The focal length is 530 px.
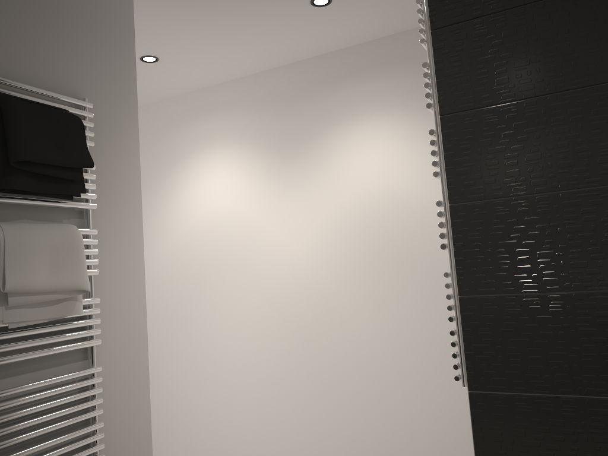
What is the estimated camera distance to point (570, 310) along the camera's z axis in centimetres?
145

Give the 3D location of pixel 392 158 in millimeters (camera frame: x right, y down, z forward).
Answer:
(500, -296, 2965)

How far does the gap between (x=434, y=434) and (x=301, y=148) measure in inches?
69.9

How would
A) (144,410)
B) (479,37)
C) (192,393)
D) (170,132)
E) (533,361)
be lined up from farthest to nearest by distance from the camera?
(170,132) → (192,393) → (144,410) → (479,37) → (533,361)

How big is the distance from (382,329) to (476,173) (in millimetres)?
1557

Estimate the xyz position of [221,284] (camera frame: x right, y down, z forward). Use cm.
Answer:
(-55, 49, 348)

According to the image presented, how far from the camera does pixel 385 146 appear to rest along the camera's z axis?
9.81 feet

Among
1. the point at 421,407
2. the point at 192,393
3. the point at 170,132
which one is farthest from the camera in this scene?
the point at 170,132

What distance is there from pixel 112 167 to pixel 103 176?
0.20 feet

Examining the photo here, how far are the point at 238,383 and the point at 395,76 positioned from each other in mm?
2125

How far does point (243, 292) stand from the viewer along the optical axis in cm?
339

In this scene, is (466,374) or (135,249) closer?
(466,374)

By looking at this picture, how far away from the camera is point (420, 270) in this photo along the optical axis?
2.85 metres

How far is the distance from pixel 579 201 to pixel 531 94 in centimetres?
34

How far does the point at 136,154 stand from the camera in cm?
209

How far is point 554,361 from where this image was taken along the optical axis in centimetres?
146

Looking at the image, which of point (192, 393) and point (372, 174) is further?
point (192, 393)

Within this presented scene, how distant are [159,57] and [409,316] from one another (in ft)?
6.76

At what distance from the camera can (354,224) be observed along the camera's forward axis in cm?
305

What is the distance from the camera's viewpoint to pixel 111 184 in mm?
1959

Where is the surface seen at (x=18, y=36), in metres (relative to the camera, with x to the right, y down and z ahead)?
(-0.92, -0.56, 1.69)

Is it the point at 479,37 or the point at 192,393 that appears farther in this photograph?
the point at 192,393

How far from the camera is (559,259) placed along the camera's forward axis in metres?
1.47
